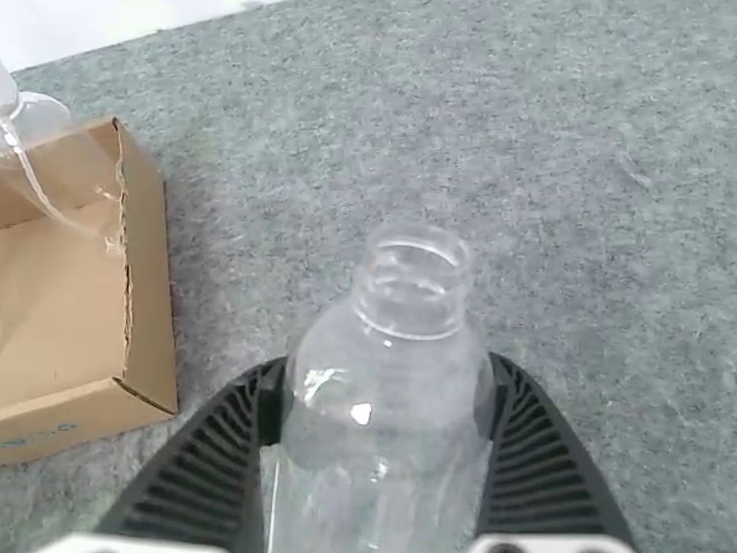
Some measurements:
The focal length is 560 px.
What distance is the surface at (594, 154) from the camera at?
It's about 30.7 cm away.

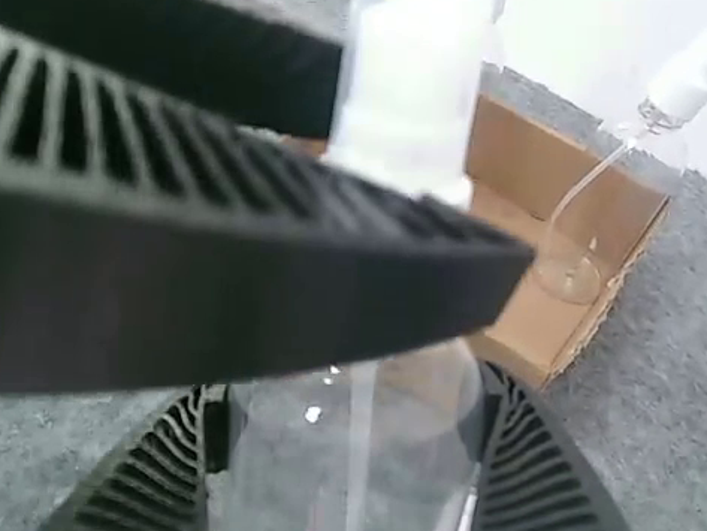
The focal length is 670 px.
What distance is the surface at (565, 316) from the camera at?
It's about 34.1 cm away.

